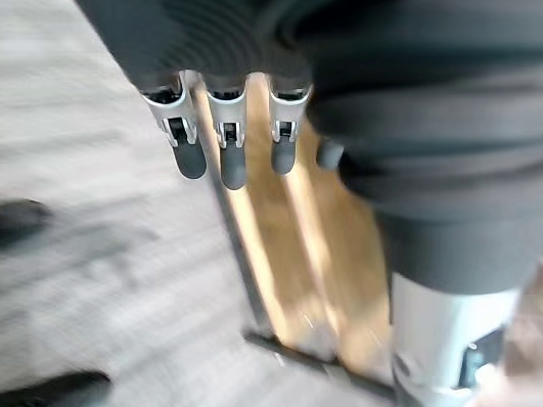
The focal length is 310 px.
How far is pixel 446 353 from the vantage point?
0.122 metres

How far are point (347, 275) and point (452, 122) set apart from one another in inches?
17.41

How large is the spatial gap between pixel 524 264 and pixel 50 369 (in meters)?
0.637

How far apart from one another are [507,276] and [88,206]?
23.78 inches

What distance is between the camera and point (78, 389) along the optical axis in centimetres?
47.7

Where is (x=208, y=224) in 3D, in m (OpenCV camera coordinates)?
(-0.143, 0.048, 0.682)

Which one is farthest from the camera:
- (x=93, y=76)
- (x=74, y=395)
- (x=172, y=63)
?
(x=93, y=76)

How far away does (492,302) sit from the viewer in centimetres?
10.2

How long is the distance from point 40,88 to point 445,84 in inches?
25.95

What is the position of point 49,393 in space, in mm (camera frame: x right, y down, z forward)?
(-351, 299, 454)

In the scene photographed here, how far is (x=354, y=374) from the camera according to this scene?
433 millimetres

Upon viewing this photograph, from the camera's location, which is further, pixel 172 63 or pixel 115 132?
pixel 115 132

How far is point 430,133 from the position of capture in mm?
65

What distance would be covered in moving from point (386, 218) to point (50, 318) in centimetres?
59.2

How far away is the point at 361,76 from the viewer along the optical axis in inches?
2.51

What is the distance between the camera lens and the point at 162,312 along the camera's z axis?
596mm

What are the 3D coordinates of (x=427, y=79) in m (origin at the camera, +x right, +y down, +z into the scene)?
(0.029, -0.023, 0.060)

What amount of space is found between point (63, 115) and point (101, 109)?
0.064m

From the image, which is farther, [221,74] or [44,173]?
[44,173]

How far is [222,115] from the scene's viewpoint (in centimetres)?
13.4

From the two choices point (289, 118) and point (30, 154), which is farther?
point (30, 154)

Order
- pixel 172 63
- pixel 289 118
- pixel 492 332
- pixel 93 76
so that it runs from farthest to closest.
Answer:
pixel 93 76 → pixel 289 118 → pixel 492 332 → pixel 172 63

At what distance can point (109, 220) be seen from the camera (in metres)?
0.563
